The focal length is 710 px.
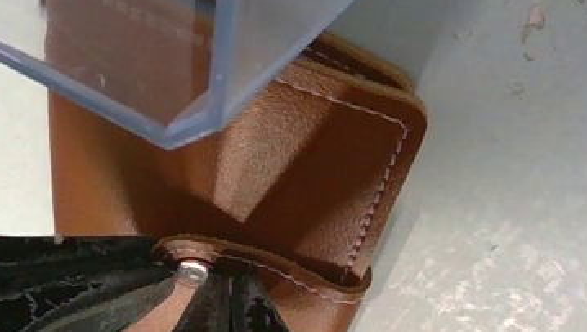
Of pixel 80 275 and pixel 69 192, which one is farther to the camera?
pixel 69 192

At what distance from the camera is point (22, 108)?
17.8cm

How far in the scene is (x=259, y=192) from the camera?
0.134 meters

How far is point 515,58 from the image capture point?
112 millimetres

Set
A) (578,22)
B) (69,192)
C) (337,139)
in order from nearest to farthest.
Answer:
1. (578,22)
2. (337,139)
3. (69,192)

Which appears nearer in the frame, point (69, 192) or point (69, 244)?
point (69, 244)

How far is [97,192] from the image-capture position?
0.157 metres

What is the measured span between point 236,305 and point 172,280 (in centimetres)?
3.0

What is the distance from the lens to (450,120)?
0.123 metres

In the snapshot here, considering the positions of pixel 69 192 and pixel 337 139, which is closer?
pixel 337 139

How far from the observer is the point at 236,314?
4.58 inches

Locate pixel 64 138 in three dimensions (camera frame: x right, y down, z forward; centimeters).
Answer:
(-5.2, -0.6, 15.7)

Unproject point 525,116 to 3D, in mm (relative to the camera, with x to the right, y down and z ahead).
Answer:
(37, -8, 116)

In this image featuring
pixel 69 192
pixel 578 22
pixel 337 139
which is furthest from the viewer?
pixel 69 192

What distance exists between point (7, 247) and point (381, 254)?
0.241 ft

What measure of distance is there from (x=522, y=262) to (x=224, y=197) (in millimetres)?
57

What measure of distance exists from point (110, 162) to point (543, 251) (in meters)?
0.089

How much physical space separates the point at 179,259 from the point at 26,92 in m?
0.063

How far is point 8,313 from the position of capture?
0.105 meters

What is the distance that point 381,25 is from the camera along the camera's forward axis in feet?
0.391

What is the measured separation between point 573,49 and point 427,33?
0.022m

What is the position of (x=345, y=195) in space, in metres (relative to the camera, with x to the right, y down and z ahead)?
(0.009, 0.006, 0.130)

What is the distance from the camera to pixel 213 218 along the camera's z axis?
0.466 ft
